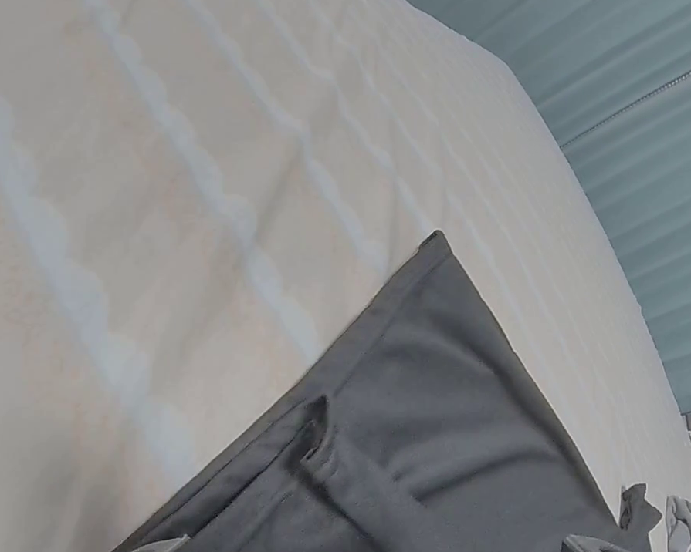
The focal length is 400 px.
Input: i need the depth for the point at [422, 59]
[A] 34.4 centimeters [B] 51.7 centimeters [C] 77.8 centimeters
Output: [B]
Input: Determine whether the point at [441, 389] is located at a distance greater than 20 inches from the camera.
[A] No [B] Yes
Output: [A]
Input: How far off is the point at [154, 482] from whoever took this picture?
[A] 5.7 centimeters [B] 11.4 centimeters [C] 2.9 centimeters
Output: [B]
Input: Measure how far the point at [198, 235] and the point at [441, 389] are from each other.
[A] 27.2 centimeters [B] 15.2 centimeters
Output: [B]
